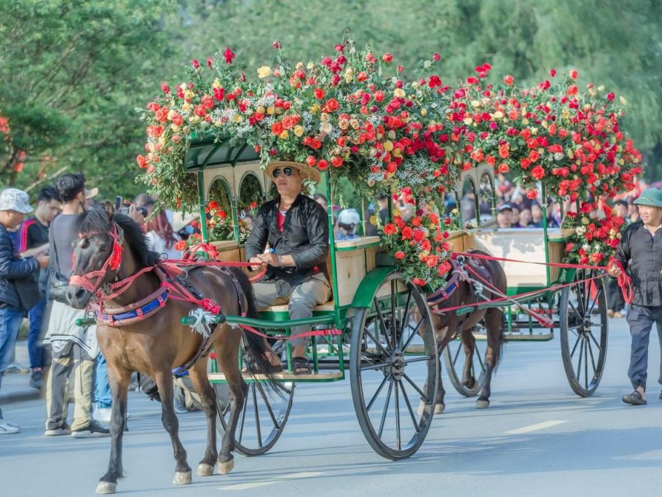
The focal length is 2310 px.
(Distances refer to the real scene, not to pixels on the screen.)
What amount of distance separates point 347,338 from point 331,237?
4.15 meters

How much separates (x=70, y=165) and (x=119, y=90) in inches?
67.9

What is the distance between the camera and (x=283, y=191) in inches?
698

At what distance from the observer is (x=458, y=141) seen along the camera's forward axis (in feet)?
60.1

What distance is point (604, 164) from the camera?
24217 millimetres

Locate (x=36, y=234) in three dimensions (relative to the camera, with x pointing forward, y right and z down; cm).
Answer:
(2255, -287, -14)

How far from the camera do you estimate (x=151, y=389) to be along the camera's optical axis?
17.3 meters

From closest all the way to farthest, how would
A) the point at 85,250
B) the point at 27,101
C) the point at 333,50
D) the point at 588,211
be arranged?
the point at 85,250 < the point at 588,211 < the point at 27,101 < the point at 333,50

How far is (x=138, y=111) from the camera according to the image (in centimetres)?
1743

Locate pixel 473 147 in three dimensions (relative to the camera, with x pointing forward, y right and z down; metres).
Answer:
(20.90, 1.28, -0.91)

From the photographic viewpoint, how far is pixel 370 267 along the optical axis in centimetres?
1814

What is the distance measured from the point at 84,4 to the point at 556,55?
3041 cm

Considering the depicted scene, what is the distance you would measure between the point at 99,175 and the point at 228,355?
25.6 m

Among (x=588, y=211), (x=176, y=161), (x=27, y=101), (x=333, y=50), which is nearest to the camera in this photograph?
(x=176, y=161)

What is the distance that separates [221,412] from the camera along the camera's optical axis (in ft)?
60.2

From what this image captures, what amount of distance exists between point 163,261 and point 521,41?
52.5 metres

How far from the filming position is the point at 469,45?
224ft

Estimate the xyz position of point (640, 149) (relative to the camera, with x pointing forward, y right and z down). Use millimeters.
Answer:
(78999, 10581, -3398)

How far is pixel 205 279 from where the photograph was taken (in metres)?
16.8

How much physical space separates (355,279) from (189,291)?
197cm

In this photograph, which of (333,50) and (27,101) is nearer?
(27,101)

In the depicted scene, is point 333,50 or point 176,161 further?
point 333,50

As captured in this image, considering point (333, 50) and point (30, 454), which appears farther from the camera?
point (333, 50)
